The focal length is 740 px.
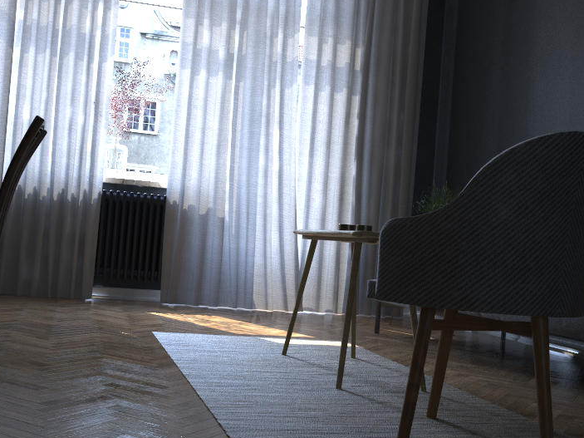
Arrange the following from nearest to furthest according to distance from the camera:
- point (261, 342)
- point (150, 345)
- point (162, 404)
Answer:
point (162, 404), point (150, 345), point (261, 342)

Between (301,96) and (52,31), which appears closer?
(52,31)

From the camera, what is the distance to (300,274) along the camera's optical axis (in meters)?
5.23

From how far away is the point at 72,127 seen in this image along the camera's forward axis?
188 inches

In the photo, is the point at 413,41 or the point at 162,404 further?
the point at 413,41

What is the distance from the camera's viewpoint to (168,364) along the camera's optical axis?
107 inches

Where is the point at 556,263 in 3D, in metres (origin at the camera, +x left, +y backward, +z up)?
(-0.65, -1.85, -0.11)

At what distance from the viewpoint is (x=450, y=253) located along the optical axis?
6.02 ft

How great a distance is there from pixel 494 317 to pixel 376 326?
128 centimetres

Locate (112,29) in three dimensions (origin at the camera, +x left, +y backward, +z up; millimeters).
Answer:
(1211, -4900, 1279)

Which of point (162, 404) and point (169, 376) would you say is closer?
point (162, 404)

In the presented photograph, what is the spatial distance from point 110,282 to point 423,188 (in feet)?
8.08

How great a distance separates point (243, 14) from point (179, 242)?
5.40 feet

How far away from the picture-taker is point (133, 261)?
16.2ft

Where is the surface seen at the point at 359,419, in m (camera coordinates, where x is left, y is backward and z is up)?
(-0.19, -2.11, -0.57)

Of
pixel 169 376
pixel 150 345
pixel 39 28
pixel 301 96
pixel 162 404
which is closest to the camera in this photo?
pixel 162 404

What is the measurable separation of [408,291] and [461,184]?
3.62 m

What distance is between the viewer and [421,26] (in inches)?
219

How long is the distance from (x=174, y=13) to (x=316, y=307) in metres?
2.40

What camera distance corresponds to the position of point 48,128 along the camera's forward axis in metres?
4.73

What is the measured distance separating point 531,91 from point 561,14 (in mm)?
483

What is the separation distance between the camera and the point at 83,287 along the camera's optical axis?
15.7 feet

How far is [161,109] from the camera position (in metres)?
5.38
